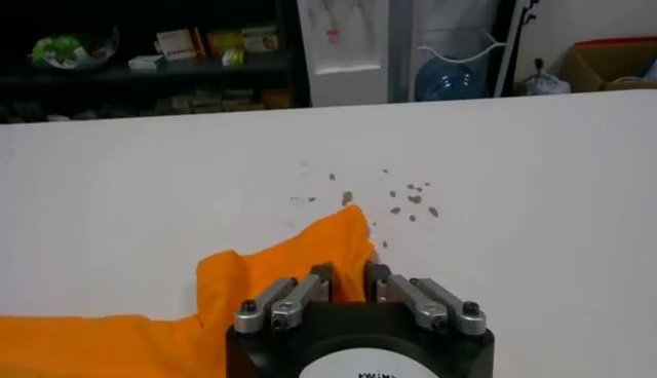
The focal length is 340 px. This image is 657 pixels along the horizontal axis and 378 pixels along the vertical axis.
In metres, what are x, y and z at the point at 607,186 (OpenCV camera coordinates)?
(0.214, -0.003, 0.260)

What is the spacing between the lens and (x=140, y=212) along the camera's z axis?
29.1 centimetres

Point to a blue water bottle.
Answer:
(447, 76)

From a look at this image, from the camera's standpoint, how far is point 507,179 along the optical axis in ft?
0.907

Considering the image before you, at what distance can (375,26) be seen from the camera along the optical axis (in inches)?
45.03

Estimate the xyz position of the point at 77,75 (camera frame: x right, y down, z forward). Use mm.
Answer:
(-1081, -487, 1413)

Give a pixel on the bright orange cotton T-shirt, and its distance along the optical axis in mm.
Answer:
(299,257), 248 mm

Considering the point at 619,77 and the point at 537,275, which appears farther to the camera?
the point at 619,77

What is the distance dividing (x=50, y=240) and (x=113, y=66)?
1.512 meters

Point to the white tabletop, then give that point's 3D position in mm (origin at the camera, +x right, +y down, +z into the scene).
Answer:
(154,194), at (-163, 4, 307)

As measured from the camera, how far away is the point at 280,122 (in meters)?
0.374

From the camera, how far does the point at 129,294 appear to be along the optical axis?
0.232 meters

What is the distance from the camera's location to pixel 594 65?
1471mm

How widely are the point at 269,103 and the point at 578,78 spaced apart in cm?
134.4

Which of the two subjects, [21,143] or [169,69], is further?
[169,69]

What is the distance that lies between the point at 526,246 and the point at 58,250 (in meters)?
0.356

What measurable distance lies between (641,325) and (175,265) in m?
0.293

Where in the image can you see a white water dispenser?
(344, 46)

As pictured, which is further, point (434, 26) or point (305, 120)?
point (434, 26)

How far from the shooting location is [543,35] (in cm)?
146.7

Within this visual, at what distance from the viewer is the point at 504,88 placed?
4.686 feet
